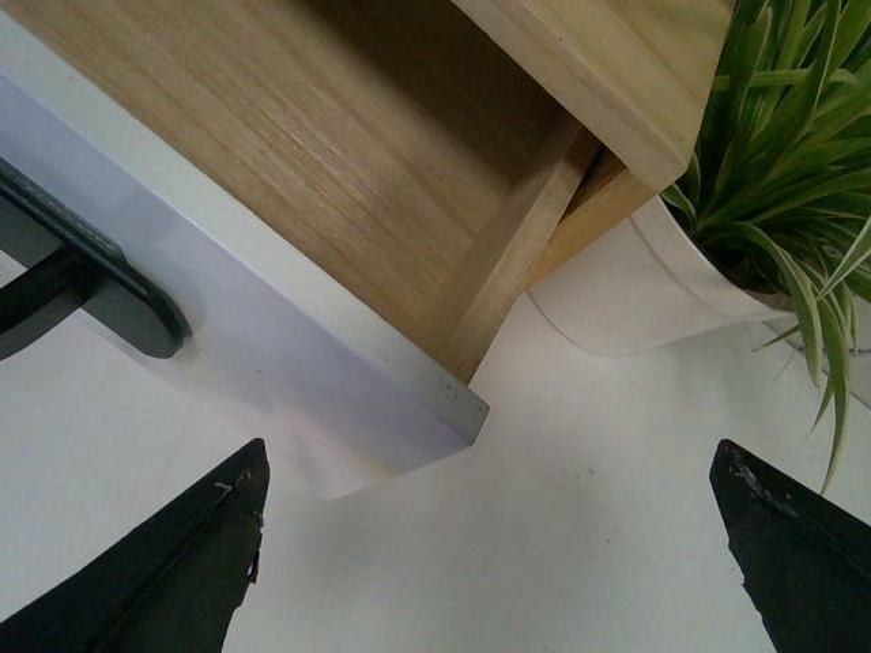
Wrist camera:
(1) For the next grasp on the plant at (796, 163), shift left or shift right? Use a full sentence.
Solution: With respect to the fingers, the plant at (796, 163) is located on the right.
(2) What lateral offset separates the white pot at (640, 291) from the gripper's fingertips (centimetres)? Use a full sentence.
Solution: The side offset from the fingertips to the white pot at (640, 291) works out to 11.2 centimetres to the right.
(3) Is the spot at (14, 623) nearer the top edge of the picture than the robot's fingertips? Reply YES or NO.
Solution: NO.
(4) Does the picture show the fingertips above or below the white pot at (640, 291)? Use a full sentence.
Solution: In the picture, the fingertips are below the white pot at (640, 291).
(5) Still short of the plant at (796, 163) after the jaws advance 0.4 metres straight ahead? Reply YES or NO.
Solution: NO
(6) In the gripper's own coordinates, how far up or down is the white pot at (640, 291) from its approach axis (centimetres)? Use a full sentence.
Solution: The gripper's vertical error to the white pot at (640, 291), expressed in its own frame, is 7.0 centimetres down.
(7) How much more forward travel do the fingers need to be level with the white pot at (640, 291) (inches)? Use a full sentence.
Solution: The white pot at (640, 291) lies ahead of the gripper tips, along the gripper axis, by 8.4 inches.
